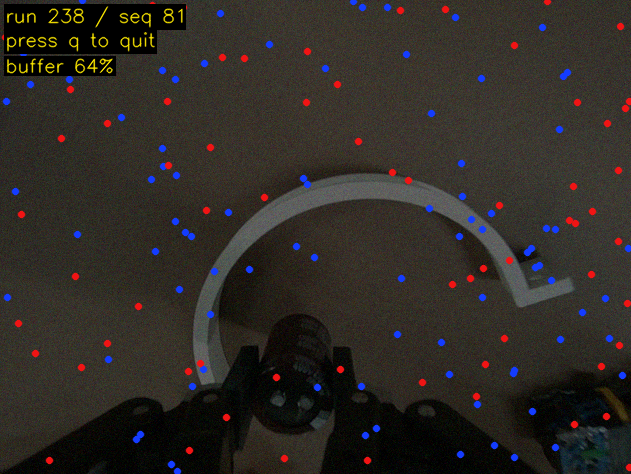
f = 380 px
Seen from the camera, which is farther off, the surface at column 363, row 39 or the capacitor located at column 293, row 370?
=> The surface at column 363, row 39 is the more distant one.
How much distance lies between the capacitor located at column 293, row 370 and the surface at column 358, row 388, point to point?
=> That's roughly 2.3 cm.
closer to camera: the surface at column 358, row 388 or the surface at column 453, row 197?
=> The nearer one is the surface at column 358, row 388.
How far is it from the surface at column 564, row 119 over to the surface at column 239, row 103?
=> I get 14.1 cm.
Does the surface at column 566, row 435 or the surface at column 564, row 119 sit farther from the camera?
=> The surface at column 566, row 435.
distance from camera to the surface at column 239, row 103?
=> Maybe 16.4 cm.
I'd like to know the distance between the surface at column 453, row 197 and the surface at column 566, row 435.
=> About 14.3 cm.
